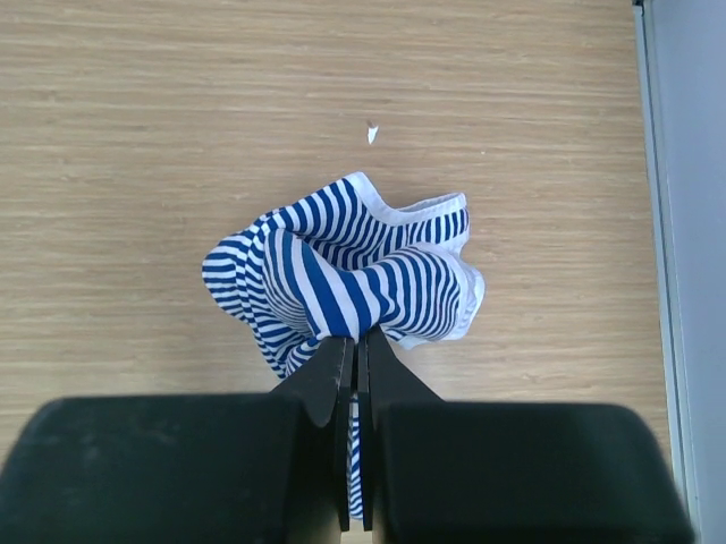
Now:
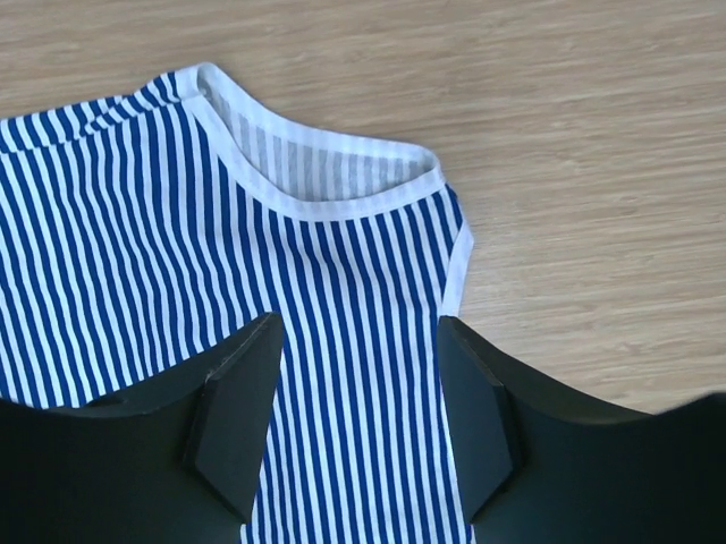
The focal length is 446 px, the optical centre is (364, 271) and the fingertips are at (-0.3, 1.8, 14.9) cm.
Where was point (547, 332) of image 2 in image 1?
[477, 361]
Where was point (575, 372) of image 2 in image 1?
[495, 391]
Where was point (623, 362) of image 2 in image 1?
[526, 387]
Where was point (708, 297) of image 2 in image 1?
[576, 347]
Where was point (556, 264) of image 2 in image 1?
[483, 316]
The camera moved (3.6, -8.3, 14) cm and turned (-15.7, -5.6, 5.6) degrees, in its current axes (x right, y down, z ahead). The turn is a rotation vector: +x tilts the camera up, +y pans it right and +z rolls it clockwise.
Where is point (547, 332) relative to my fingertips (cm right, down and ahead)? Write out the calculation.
Same point in image 1: (477, 361)
Lens distortion: small
With the camera's turn undone = (477, 361) rotated by (15.7, 5.6, -5.6) degrees = (525, 225)
Parallax in y = 225 − 332 = -107 px
Pixels from centre = 225 − 271 = -46 px
Depth = (focal length × move down − pixels from centre × move ahead) / parallax = (446 × (-8.3) − (-46) × 14) / (-107) = (-3701.8 − (-644)) / (-107) = -3057.8 / (-107) = 28.6 cm
Right of the camera = (x − centre x) × depth / focal length = (547 − 364) × 28.6 / 446 = 11.7 cm
Down from the camera = (y − centre y) × depth / focal length = (332 − 271) × 28.6 / 446 = 3.9 cm
From the fingertips = (right, down, depth) − fingertips = (11.7, 3.9, 28.6) − (-0.3, 1.8, 14.9) = (12.0, 2.1, 13.7) cm
Between the fingers? no
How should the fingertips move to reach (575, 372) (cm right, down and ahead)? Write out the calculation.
Same point in image 1: (495, 391)
Lens distortion: small
With the camera's turn undone = (495, 391) rotated by (15.7, 5.6, -5.6) degrees = (544, 253)
Parallax in y = 253 − 372 = -119 px
Pixels from centre = 253 − 271 = -18 px
Depth = (focal length × move down − pixels from centre × move ahead) / parallax = (446 × (-8.3) − (-18) × 14) / (-119) = (-3701.8 − (-252)) / (-119) = -3449.8 / (-119) = 29.0 cm
Right of the camera ≈ 13.9 cm
Down from the camera ≈ 6.6 cm
From the fingertips = (right, down, depth) − fingertips = (13.9, 6.6, 29.0) − (-0.3, 1.8, 14.9) = (14.2, 4.8, 14.1) cm
Between the fingers? no
